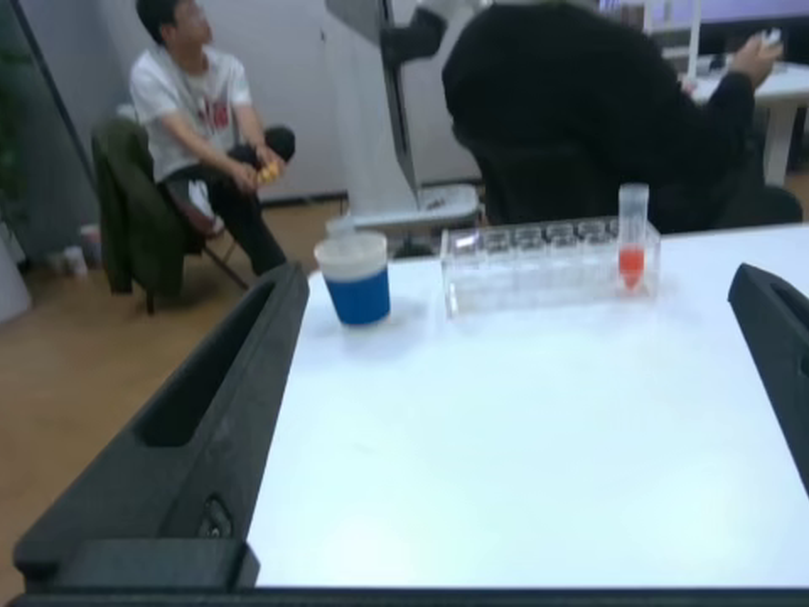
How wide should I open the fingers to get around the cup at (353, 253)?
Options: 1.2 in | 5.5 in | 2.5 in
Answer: 2.5 in
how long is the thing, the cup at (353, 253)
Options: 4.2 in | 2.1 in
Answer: 4.2 in
